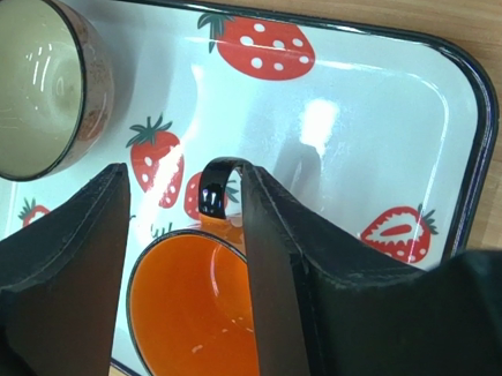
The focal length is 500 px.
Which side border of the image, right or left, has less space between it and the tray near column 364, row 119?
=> Right.
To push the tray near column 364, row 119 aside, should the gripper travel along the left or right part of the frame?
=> Right.
